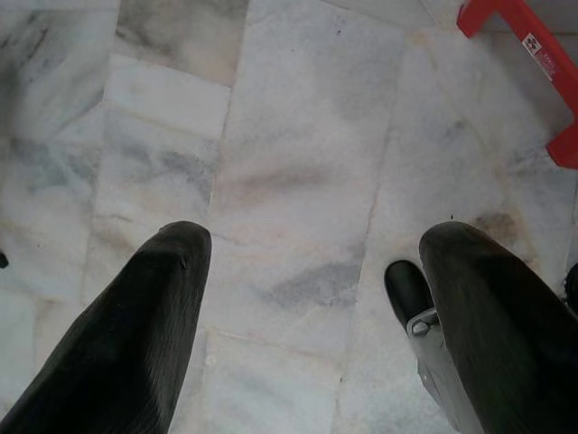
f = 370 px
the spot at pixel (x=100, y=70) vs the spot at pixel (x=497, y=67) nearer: The spot at pixel (x=497, y=67)
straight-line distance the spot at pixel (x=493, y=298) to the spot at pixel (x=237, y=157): 0.70 m
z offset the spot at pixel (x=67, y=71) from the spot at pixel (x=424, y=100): 0.19 m
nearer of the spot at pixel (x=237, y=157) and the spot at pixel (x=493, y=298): The spot at pixel (x=493, y=298)
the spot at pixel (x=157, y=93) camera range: 0.78 m
